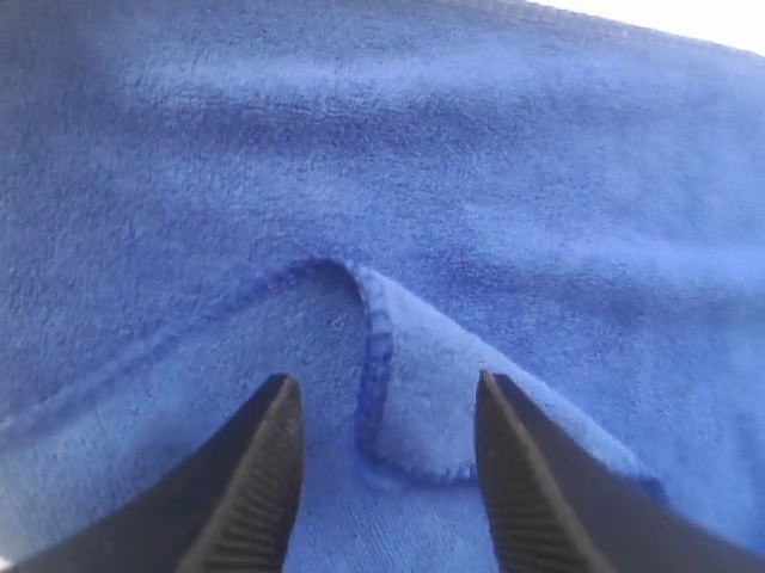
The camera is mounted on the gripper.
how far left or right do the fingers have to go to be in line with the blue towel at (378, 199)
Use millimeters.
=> 2 millimetres to the left
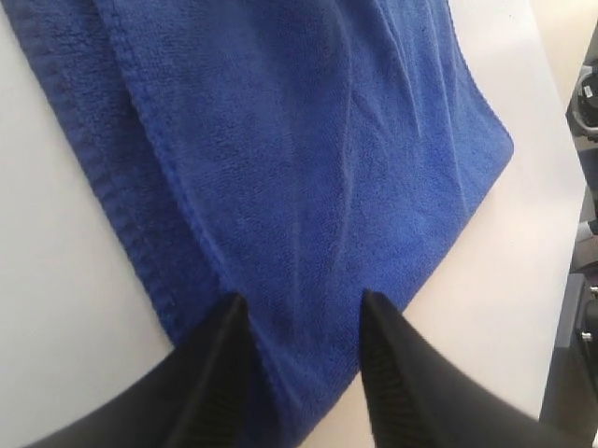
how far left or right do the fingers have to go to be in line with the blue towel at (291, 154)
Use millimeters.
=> 4 millimetres to the left
